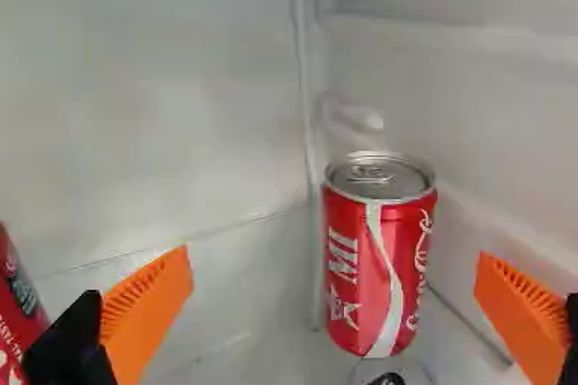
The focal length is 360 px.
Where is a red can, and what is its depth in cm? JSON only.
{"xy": [378, 194], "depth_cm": 16.4}
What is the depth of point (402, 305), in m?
0.19
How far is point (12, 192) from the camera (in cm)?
24.7
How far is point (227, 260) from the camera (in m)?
0.34
